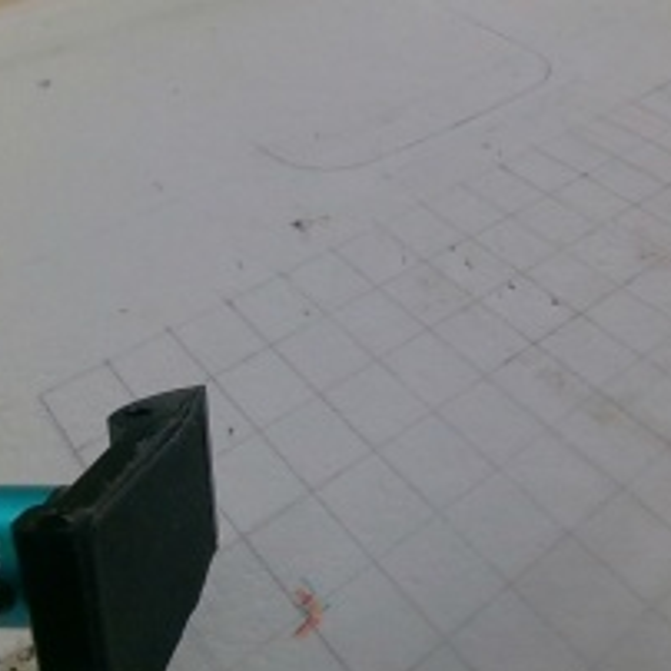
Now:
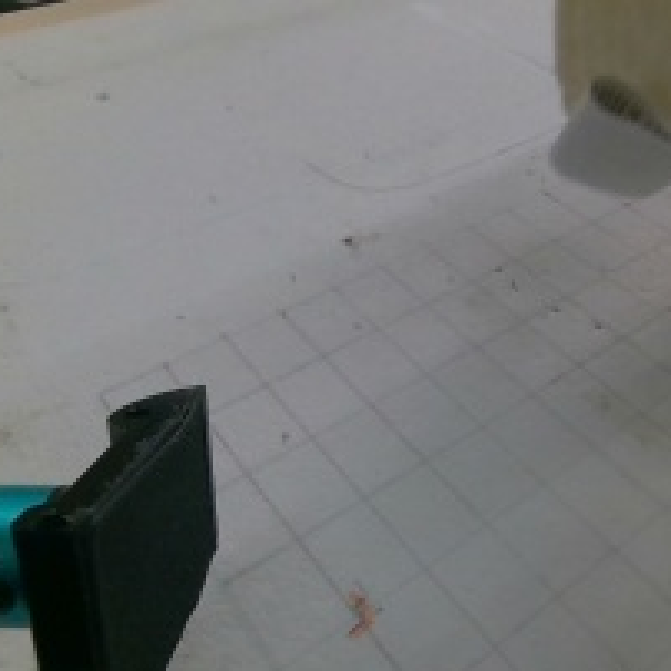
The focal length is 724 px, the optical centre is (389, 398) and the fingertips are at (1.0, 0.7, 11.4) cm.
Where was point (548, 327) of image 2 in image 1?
[502, 305]
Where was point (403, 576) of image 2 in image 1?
[351, 570]
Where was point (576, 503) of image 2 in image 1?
[530, 487]
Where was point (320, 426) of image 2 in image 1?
[267, 418]
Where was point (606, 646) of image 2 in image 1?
[559, 633]
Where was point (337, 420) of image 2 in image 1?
[284, 411]
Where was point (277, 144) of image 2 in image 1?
[225, 126]
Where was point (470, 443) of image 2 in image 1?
[420, 429]
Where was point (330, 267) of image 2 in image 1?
[278, 252]
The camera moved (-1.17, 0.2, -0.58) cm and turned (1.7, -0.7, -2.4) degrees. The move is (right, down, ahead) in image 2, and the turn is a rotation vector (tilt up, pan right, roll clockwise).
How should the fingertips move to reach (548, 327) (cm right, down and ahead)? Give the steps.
Same point in image 1: (502, 305)
Lens distortion: small
Corrected for the turn = (502, 305) rotated by (-1.7, 0.7, 2.4) degrees = (514, 332)
Parallax in x = 514 - 548 = -34 px
Pixels from centre = 514 - 389 = 125 px
Depth = (focal length × move right - pixels from centre × move ahead) / parallax = (724 × (-1.17) - 125 × (-0.58)) / (-34) = (-847.08 - (-72.5)) / (-34) = -774.58 / (-34) = 22.8 cm
Right of the camera = (x - centre x) × depth / focal length = (548 - 389) × 22.8 / 724 = 5.0 cm
Down from the camera = (y - centre y) × depth / focal length = (327 - 398) × 22.8 / 724 = -2.2 cm
Offset = (right, down, depth) - fingertips = (5.0, -2.2, 22.8) - (1.0, 0.7, 11.4) = (4.0, -2.9, 11.4) cm
Would closing now pinch that exact spot? no
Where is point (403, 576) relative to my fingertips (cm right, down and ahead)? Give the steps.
Same point in image 1: (351, 570)
Lens distortion: small
Corrected for the turn = (351, 570) rotated by (-1.7, 0.7, 2.4) degrees = (352, 591)
Parallax in x = 352 - 403 = -51 px
Pixels from centre = 352 - 389 = -37 px
Depth = (focal length × move right - pixels from centre × move ahead) / parallax = (724 × (-1.17) - (-37) × (-0.58)) / (-51) = (-847.08 - 21.46) / (-51) = -868.54 / (-51) = 17.0 cm
Right of the camera = (x - centre x) × depth / focal length = (403 - 389) × 17.0 / 724 = 0.3 cm
Down from the camera = (y - centre y) × depth / focal length = (576 - 398) × 17.0 / 724 = 4.2 cm
Offset = (right, down, depth) - fingertips = (0.3, 4.2, 17.0) - (1.0, 0.7, 11.4) = (-0.7, 3.5, 5.6) cm
Would closing now pinch that exact spot? no
